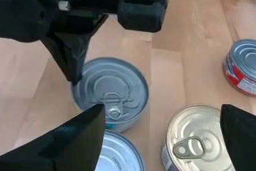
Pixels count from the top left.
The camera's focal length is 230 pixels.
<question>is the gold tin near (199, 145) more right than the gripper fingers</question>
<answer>Yes.</answer>
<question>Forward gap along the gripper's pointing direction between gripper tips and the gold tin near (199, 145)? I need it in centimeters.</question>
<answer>8.2 centimeters.</answer>
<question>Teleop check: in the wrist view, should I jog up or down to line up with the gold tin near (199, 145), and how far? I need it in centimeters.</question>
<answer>8.2 centimeters down.</answer>
